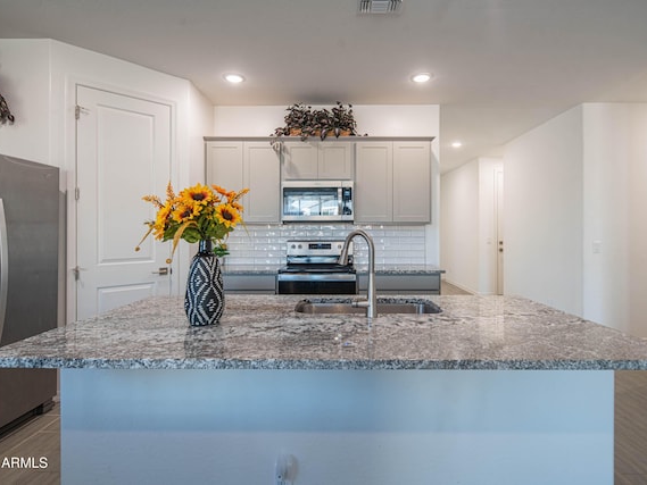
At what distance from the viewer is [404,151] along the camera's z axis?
3488 millimetres

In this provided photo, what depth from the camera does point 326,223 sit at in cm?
354

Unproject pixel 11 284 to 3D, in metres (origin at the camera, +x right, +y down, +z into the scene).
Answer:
(-1.90, 0.26, 2.19)

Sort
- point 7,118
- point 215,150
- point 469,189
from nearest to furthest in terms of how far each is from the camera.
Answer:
point 7,118, point 215,150, point 469,189

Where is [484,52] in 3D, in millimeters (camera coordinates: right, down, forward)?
(1248, -1467, 2716)

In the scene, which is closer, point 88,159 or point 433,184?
point 88,159

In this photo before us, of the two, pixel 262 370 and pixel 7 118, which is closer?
pixel 262 370

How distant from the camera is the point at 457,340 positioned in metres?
1.09

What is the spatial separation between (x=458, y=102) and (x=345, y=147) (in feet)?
4.48

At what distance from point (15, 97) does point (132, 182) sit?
0.94 m

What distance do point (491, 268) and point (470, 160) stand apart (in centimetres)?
213

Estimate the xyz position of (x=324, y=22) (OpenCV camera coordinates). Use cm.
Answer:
(1, -147, 236)

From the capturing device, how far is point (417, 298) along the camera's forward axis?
1.77 meters

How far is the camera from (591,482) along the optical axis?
1114 millimetres

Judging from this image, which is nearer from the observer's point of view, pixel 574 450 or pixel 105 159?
pixel 574 450

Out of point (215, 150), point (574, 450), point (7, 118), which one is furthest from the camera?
point (215, 150)

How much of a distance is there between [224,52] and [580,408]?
120 inches

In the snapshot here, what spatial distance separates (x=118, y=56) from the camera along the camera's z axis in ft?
9.42

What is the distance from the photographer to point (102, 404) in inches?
45.8

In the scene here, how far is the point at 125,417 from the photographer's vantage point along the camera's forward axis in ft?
3.80

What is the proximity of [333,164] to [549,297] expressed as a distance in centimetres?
317

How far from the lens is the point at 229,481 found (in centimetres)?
115

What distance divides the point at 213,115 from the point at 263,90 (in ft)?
2.46
